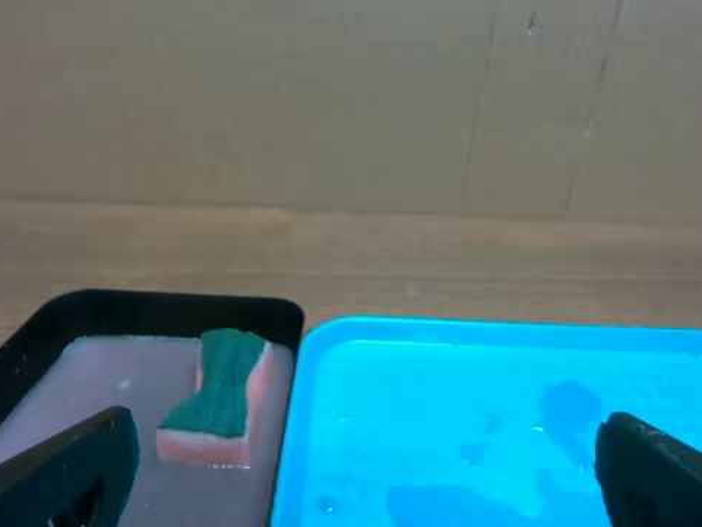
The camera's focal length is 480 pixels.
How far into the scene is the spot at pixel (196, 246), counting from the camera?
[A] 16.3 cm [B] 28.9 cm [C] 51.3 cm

[C]

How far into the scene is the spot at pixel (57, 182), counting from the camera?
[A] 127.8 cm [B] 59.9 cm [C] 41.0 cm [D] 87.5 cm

[B]

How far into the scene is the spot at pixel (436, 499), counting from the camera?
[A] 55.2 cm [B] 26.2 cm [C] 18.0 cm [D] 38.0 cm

[B]

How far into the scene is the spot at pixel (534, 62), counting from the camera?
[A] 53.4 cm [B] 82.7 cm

[A]

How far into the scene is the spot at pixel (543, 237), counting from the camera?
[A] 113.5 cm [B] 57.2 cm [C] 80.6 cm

[B]

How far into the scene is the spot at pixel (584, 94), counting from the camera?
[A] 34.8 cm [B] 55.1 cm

[B]

